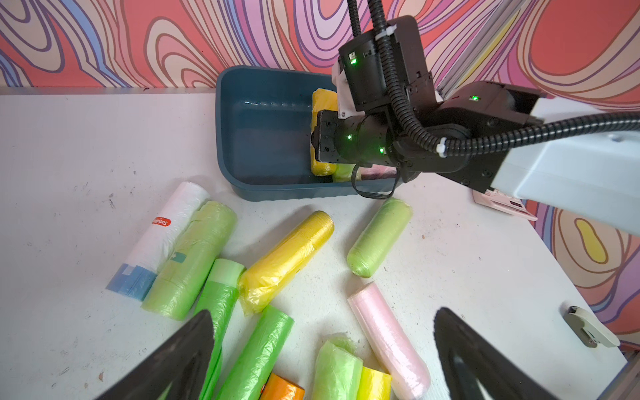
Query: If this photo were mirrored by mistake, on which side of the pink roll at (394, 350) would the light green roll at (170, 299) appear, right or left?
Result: right
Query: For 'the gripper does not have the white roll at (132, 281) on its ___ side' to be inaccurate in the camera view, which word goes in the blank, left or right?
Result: left
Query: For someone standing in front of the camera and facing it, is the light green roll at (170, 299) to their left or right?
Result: right
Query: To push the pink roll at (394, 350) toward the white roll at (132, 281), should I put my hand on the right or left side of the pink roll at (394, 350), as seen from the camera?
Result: right
